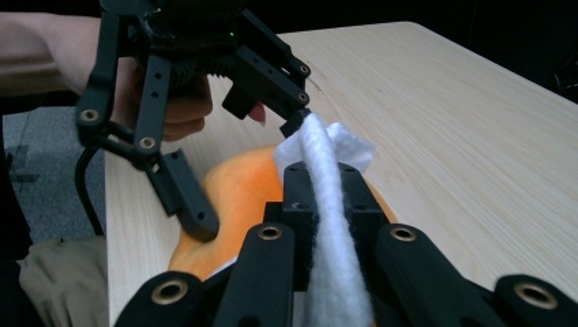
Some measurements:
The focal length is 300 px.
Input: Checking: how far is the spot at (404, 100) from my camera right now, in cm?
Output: 40.0 centimeters
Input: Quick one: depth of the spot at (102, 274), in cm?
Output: 30.6 centimeters
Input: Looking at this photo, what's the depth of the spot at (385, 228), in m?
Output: 0.070 meters
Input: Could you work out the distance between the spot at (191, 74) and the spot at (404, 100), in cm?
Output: 32.4 centimeters
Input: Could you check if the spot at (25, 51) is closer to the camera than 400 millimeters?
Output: yes
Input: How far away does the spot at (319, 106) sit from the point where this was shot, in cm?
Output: 37.3 centimeters
